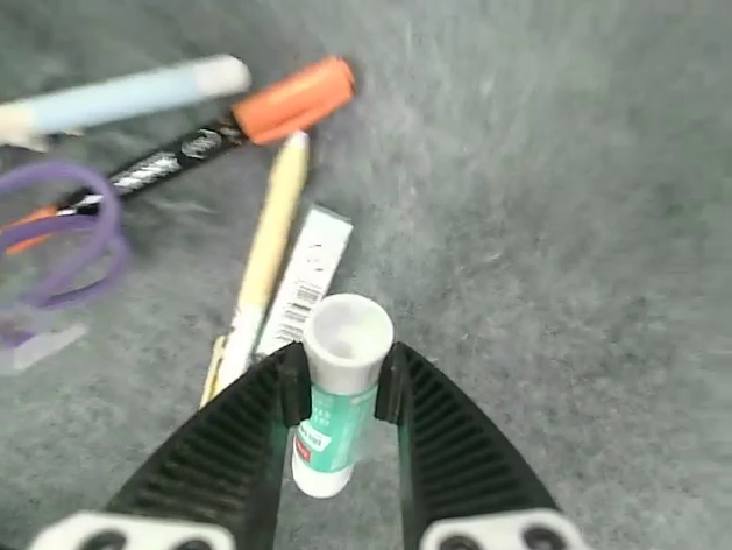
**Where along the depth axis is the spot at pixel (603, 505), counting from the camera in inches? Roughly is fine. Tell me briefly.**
The spot at pixel (603, 505) sits about 10 inches away.

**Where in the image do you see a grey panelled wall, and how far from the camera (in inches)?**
No grey panelled wall in view, so I can't say.

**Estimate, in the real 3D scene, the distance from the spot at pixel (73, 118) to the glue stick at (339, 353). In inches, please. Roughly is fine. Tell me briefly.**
Estimated: 5 inches.

